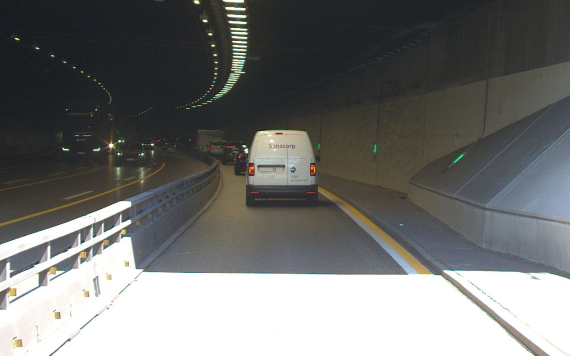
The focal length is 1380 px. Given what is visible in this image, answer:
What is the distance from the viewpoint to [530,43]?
2817cm

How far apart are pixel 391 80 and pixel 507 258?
1277 inches

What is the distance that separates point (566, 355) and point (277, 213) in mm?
19520

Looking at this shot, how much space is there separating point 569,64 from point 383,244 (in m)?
6.50

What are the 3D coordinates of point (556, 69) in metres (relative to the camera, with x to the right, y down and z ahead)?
(5.09, -2.02, 25.74)

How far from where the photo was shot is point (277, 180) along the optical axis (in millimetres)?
31975

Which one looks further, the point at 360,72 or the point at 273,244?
the point at 360,72

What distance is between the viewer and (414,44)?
142 ft

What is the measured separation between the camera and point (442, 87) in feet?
128

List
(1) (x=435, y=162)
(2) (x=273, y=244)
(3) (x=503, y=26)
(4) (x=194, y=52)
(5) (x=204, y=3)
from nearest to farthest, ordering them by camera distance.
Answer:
(2) (x=273, y=244), (3) (x=503, y=26), (5) (x=204, y=3), (1) (x=435, y=162), (4) (x=194, y=52)

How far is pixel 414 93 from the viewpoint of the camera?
44.1 meters

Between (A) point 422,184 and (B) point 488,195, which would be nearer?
(B) point 488,195

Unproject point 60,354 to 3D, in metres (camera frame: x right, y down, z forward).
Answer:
(-1.59, 1.24, 9.76)

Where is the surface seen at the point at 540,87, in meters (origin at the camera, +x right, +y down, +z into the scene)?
(5.04, -1.76, 27.14)

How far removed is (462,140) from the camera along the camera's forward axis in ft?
116

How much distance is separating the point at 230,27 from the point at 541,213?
2430 centimetres

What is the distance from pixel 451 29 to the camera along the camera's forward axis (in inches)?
1486

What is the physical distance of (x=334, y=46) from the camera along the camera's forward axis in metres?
49.2

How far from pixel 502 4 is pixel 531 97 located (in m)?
3.94

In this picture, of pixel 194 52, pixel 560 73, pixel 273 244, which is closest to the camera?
pixel 273 244

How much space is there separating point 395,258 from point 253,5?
671 inches

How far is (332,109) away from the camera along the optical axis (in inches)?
2787

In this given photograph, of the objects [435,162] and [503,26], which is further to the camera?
[435,162]
